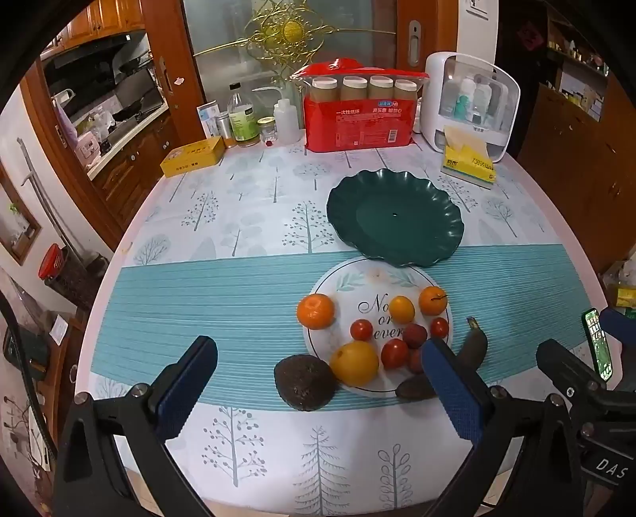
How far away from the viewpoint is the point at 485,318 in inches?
11.40

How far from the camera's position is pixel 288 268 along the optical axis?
0.367 metres

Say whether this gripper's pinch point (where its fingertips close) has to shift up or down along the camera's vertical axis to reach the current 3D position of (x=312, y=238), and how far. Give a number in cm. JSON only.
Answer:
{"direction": "up", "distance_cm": 8.6}

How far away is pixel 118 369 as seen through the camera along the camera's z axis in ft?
0.902

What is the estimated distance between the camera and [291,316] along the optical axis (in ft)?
1.055

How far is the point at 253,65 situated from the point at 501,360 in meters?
0.899

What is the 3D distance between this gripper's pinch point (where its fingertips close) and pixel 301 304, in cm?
16.6

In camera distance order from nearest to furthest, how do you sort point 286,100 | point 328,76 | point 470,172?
point 328,76
point 470,172
point 286,100

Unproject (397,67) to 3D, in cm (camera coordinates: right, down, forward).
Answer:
(24.4, -60.9, 51.6)

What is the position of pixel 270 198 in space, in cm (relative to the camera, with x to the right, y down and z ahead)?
(-9.3, -14.3, 47.1)

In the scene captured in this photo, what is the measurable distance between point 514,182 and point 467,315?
0.491 m

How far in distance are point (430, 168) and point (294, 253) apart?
40.0 centimetres

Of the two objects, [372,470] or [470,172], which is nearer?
[372,470]

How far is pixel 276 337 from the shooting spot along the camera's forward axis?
0.305 metres

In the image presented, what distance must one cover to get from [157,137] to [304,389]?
2.028 meters

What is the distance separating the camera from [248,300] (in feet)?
1.114

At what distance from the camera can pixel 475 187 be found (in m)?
0.463

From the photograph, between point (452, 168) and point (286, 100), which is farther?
point (286, 100)

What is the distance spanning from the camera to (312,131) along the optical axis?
20.34 inches

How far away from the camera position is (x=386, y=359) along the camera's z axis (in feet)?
0.848

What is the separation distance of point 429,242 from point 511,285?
6.69 inches

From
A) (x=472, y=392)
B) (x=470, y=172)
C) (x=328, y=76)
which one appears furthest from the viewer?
(x=470, y=172)

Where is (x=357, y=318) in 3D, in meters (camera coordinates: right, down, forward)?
(0.054, 0.064, 0.313)

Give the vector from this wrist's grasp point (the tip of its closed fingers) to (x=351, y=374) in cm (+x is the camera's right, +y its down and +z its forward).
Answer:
(3.7, 7.3, 10.3)

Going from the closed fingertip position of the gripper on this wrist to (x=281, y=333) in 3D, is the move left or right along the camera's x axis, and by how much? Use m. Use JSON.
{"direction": "left", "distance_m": 0.045}

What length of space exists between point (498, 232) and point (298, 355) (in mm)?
433
